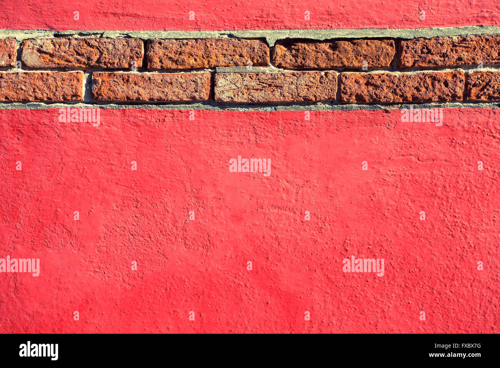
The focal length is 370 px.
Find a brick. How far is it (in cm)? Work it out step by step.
Pixel: (401, 86)
Opposite edges: (340, 88), (463, 86)
Size in the image = √((463 - 340)² + (88 - 86)²) = 123 px
True size ≈ 23.0 cm
Depth = focal length × true size / size in the image = 370 × 23.0 / 123 = 69.2 cm
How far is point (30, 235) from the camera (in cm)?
70.4
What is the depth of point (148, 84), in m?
0.696
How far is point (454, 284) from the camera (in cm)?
69.4
